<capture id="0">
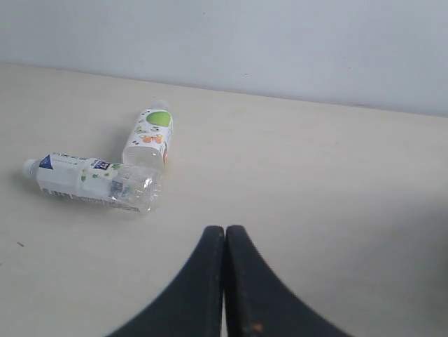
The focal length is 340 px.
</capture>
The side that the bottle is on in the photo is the left.
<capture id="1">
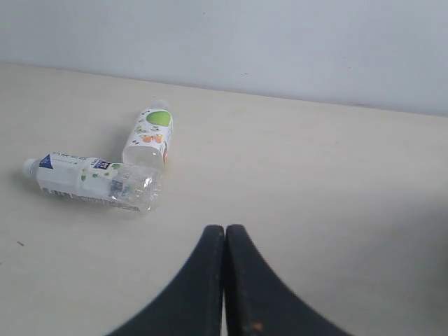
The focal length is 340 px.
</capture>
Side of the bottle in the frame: left.
